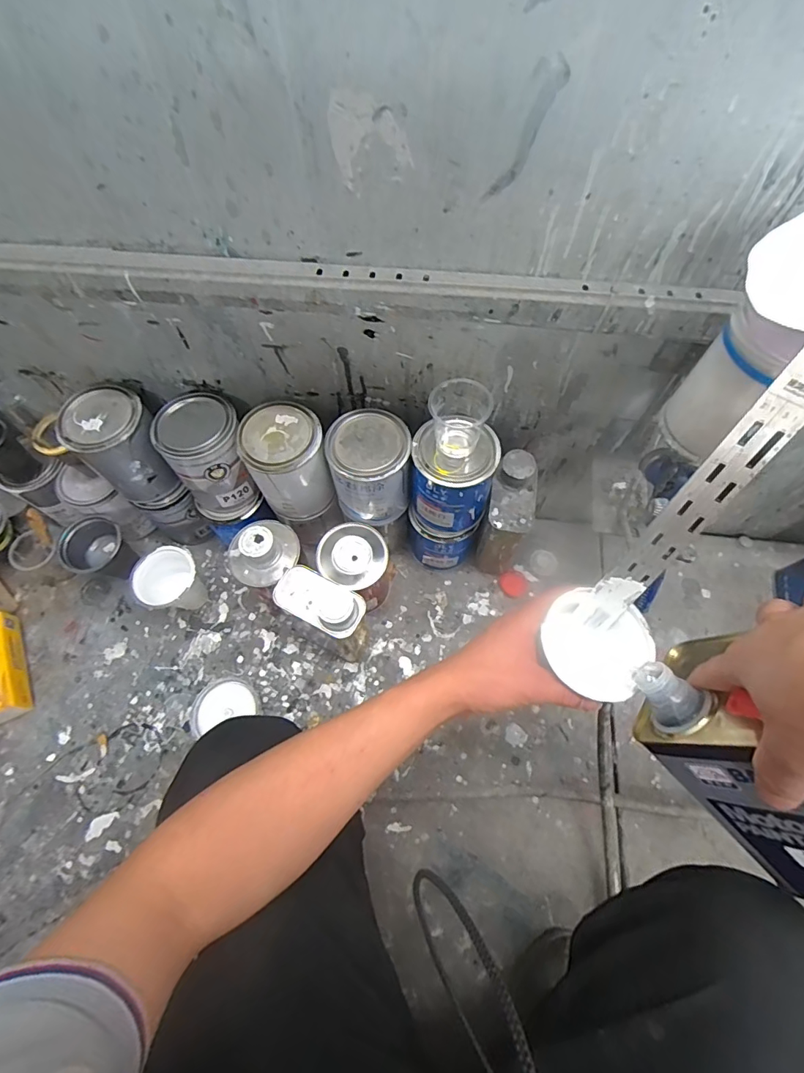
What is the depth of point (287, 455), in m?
0.60
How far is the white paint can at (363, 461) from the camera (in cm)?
64.3
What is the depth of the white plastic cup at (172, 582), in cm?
73.1
